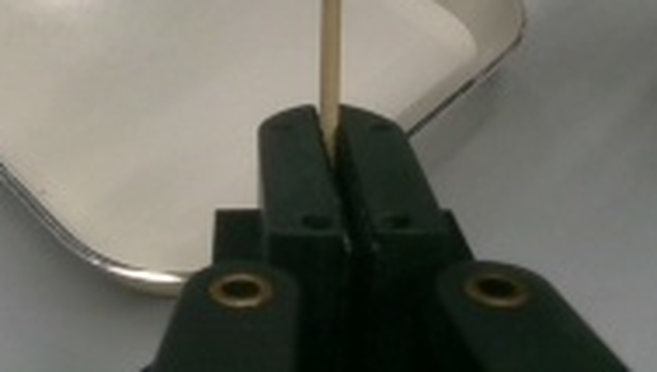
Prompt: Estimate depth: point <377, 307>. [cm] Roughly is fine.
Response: 8 centimetres from the camera.

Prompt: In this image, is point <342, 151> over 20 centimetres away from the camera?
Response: no

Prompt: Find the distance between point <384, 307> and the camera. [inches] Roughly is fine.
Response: It's about 3 inches away.

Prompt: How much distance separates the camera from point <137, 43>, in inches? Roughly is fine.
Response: About 8 inches.

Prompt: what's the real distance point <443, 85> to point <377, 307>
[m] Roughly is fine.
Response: Somewhere around 0.14 metres.

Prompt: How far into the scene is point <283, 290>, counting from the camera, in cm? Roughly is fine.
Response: It's 7 centimetres away.

